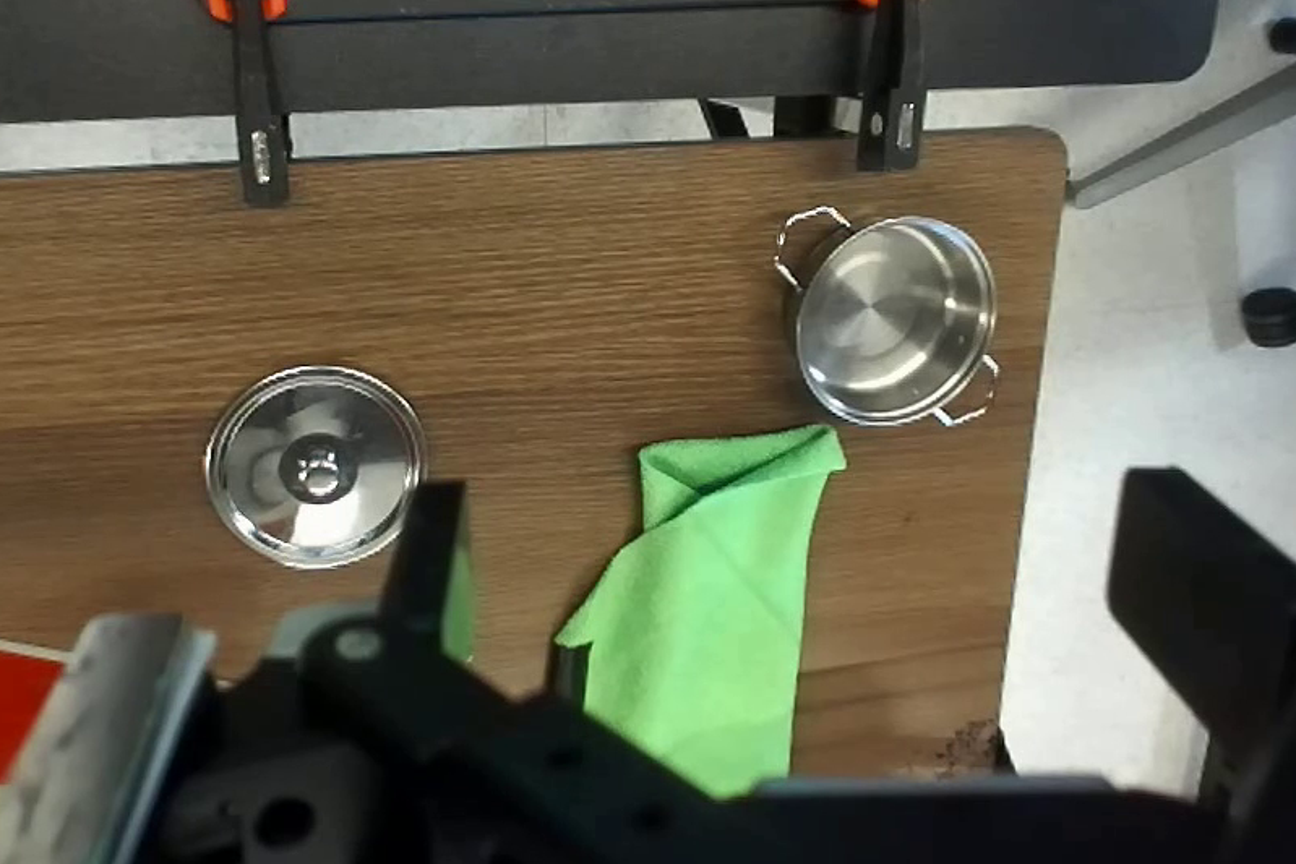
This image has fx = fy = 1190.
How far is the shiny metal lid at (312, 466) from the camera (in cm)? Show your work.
True span ≈ 9.5 cm
Edges: (269, 555), (359, 374)
Span in the image = sqrt((359 - 269)^2 + (555 - 374)^2) = 202 px
Depth = focal length * true span / span in the image = 1190 * 9.5 / 202 = 56.0 cm
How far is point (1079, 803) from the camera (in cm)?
9.6
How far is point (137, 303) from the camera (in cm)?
49.4
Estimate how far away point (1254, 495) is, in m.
1.49
